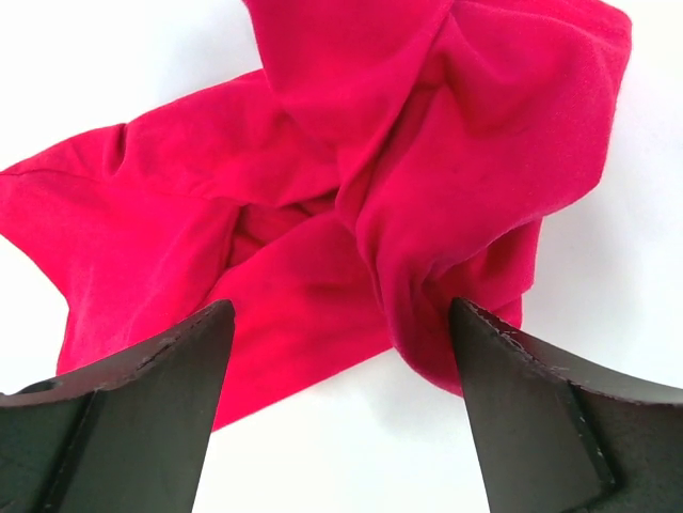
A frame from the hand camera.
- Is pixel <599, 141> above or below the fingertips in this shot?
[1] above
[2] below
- [1]
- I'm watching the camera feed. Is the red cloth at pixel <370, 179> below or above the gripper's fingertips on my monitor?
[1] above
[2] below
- [1]
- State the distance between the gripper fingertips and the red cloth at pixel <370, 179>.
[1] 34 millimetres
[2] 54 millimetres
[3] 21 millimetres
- [2]
